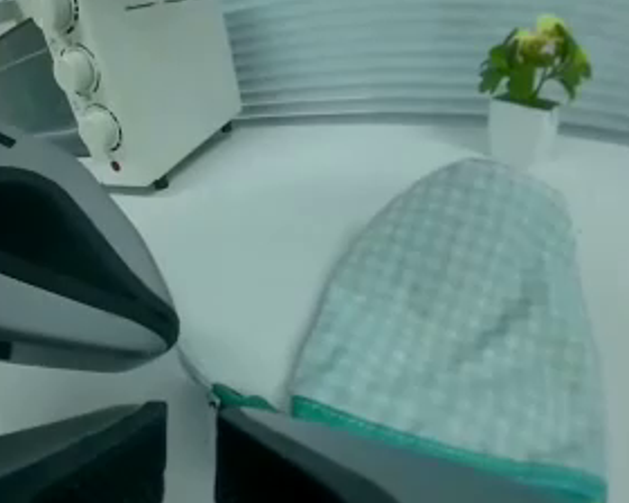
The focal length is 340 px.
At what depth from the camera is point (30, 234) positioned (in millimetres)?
105

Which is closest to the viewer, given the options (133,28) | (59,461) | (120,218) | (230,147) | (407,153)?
(59,461)

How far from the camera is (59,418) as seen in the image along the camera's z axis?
13.4cm

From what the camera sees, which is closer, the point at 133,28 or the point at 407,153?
the point at 133,28

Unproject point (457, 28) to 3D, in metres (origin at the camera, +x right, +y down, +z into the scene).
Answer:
(0.198, -0.274, 0.404)

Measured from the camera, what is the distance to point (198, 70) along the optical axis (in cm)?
35.2

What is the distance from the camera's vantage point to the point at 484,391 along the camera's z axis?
14.9 centimetres

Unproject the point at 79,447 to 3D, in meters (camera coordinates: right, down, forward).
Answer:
(-0.050, 0.047, 0.058)

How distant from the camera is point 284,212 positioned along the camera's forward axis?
30.0cm

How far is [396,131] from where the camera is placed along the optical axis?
44.8cm

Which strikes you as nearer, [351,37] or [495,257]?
[495,257]

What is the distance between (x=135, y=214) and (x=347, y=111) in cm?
33.2

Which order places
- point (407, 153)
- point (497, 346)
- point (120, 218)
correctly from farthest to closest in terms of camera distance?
point (407, 153) > point (497, 346) > point (120, 218)

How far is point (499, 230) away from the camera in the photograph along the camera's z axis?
0.192 meters

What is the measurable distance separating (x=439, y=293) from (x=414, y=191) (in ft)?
0.204

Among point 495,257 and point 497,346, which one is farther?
point 495,257

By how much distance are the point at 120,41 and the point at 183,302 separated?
23.1 centimetres

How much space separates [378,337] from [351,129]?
35.6 centimetres

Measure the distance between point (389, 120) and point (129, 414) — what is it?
48.8 cm

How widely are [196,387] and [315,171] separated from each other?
0.857 ft

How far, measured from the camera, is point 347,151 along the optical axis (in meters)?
0.404

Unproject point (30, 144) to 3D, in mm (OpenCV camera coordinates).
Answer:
(-111, -45, 101)

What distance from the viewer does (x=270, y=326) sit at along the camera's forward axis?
0.198 meters
